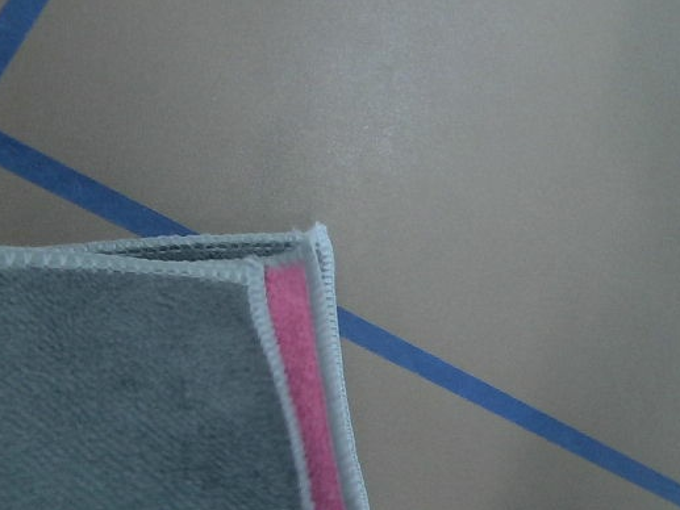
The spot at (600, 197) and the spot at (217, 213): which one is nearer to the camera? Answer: the spot at (217, 213)
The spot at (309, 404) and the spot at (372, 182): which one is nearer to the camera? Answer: the spot at (309, 404)
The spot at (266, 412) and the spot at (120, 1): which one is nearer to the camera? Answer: the spot at (266, 412)
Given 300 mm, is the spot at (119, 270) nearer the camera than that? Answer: Yes
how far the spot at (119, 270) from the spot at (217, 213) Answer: Somewhere around 50 mm.
